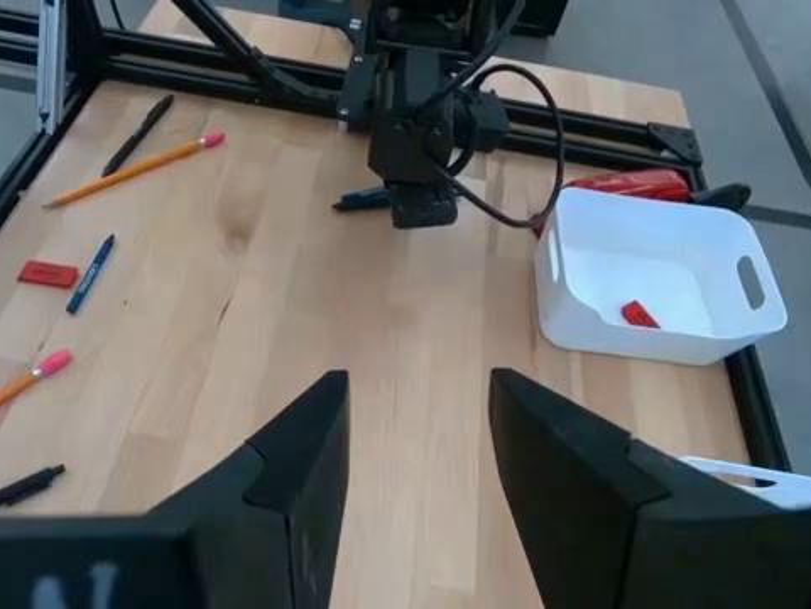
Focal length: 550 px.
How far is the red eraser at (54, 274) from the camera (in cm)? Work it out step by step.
Actual size ≈ 5.1 cm
Edge pixels: (22, 270), (77, 278)
Size in pixels = √((77 - 22)² + (278 - 270)²) = 56 px
Distance = focal length × actual size / size in pixels = 550 × 5.1 / 56 = 50.1 cm
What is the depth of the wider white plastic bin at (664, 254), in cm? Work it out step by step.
Actual size ≈ 15.6 cm
Edge pixels: (652, 357), (671, 203)
Size in pixels = √((671 - 652)² + (357 - 203)²) = 155 px
Distance = focal length × actual size / size in pixels = 550 × 15.6 / 155 = 55.4 cm
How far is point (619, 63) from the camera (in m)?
2.421
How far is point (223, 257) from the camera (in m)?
0.534
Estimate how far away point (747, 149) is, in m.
2.183
